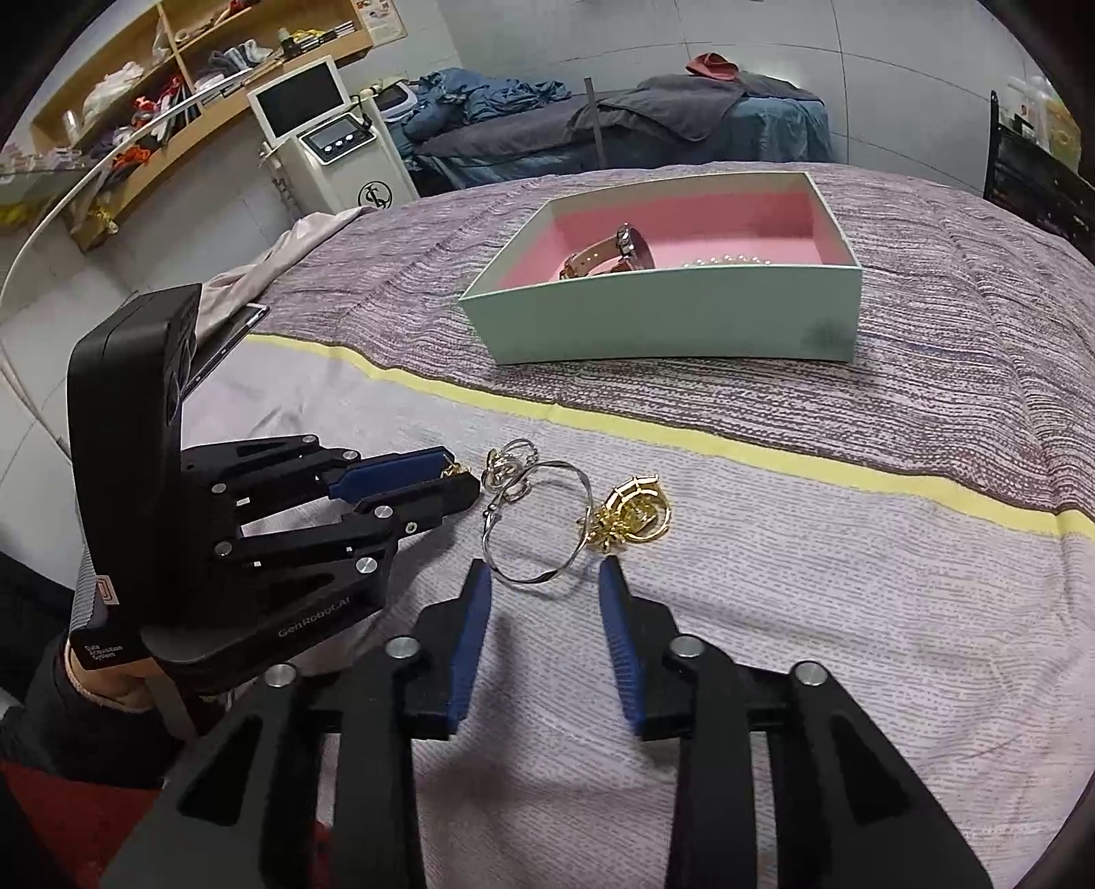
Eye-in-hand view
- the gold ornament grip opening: 2.8 cm.
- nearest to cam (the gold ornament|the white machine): The gold ornament.
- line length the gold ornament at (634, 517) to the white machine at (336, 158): 151.8 cm.
